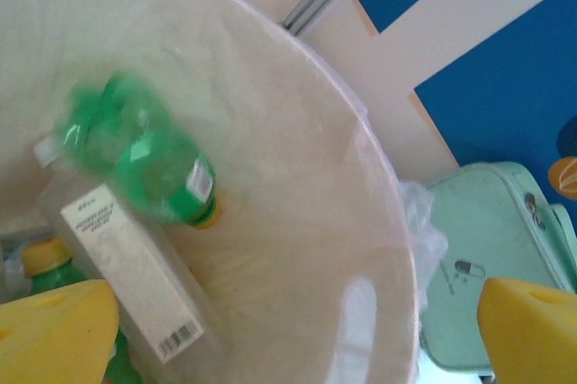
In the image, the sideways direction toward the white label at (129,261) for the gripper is left.
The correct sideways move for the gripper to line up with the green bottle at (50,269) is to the left.
